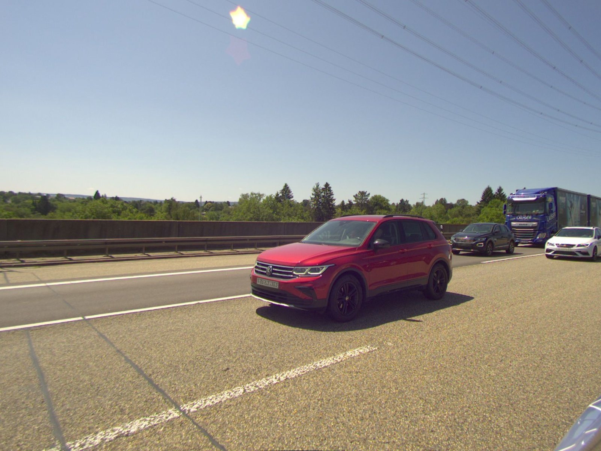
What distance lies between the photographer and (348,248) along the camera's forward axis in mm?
5874

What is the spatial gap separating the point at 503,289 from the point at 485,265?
508 centimetres

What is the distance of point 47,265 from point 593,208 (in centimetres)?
3704

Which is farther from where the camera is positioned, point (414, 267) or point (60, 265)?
point (60, 265)

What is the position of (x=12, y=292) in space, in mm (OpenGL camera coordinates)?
(-5869, -1322, -7621)

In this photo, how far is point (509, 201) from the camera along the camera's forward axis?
25.3 meters

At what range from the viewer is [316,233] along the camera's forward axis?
24.0 ft

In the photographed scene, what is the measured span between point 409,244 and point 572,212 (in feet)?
85.9

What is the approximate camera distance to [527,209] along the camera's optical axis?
2579 cm

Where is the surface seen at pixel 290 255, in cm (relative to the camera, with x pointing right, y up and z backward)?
(-16, -45, -588)

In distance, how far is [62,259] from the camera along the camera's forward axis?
12931 millimetres

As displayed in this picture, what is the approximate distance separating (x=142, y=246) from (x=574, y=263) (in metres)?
16.6

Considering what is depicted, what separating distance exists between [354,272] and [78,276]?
7703mm

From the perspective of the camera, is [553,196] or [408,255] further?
[553,196]

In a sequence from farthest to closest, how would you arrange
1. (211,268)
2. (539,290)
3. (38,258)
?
(38,258) → (211,268) → (539,290)

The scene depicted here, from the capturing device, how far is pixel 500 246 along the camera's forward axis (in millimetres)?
17594

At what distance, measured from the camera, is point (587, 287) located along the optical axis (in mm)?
8616

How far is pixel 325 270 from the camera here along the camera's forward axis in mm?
5493

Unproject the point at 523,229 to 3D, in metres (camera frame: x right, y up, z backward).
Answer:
(14.67, -0.28, -24.55)

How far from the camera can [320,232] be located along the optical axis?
7359 millimetres

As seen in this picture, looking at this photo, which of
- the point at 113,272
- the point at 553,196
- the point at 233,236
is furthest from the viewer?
the point at 553,196

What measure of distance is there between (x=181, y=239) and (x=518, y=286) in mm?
12146

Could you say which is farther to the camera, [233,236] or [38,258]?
[233,236]
